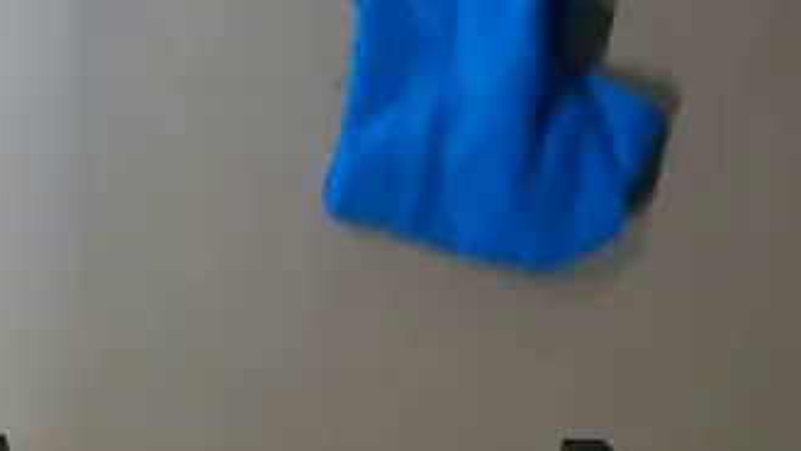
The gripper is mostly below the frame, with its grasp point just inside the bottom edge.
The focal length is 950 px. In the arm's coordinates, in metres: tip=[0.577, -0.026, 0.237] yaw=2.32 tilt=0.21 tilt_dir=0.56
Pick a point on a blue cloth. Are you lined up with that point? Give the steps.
Blue cloth: pixel (483, 149)
Where the gripper would land: (345, 80)
Error right in the image ~ 0.053 m
Error up in the image ~ -0.024 m
Image right, in the arm's axes = (cos(yaw), sin(yaw)) = (cos(2.32), sin(2.32)) = (-0.681, 0.732)
Image up, in the arm's axes = (-sin(yaw), cos(yaw)) = (-0.732, -0.681)
Move = error right * image right + error up * image up = 0.053 * (-0.681, 0.732) + (-0.024) * (-0.732, -0.681) = (-0.019, 0.055) m
New position = tip + move = (0.577, -0.026) + (-0.019, 0.055) = (0.558, 0.029) m
Distance to move = sqrt((-0.019)**2 + 0.055**2) = 0.058 m
Lined up (within 0.02 m)? 0.058 >= 0.02, so no
